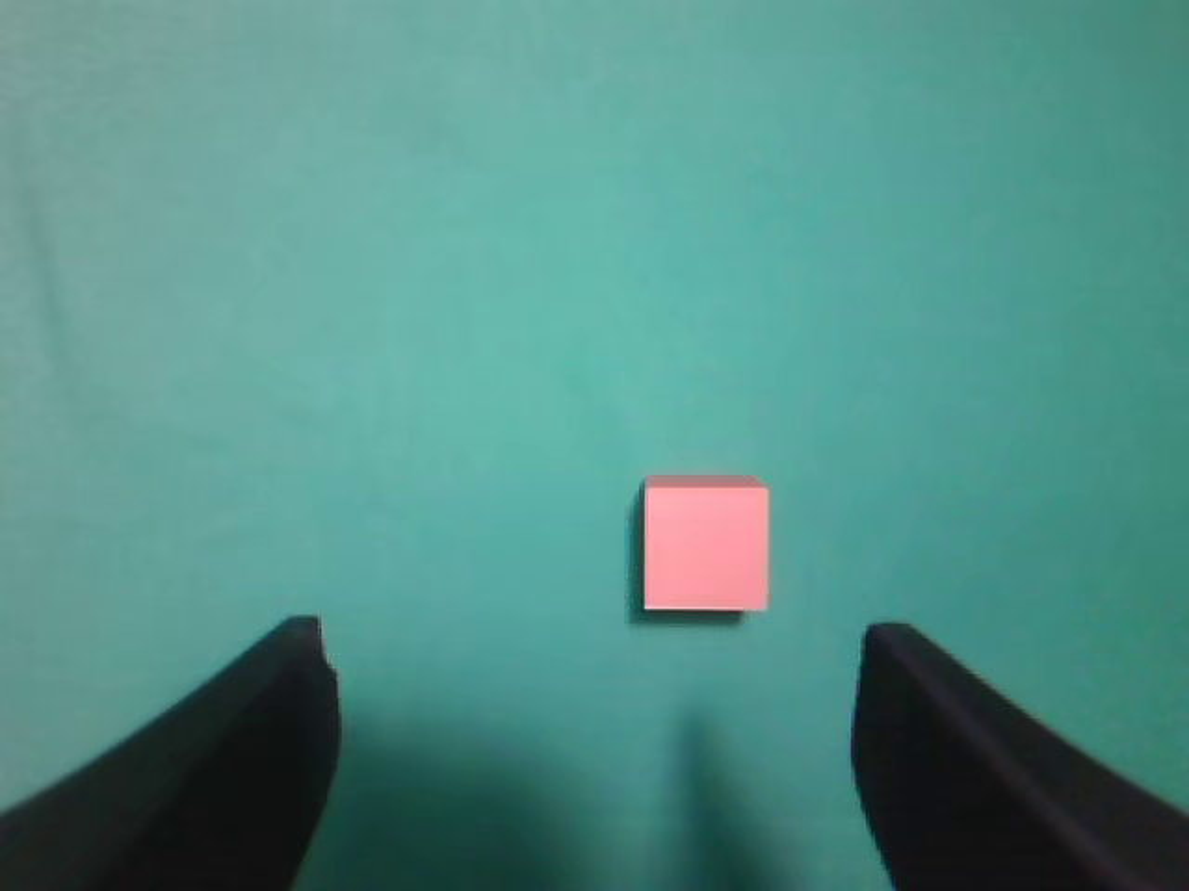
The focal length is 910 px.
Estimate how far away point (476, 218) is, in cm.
24.5
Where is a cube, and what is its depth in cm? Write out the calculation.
Location: (708, 529)
Edges: (643, 542), (767, 544)
Apparent size = sqrt((767 - 643)^2 + (544 - 542)^2) = 124 px
Physical size ≈ 3.0 cm
Distance from the camera = focal length * physical size / apparent size = 910 * 3.0 / 124 = 22.0 cm
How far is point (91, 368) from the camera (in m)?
0.25
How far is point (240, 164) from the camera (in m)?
0.25
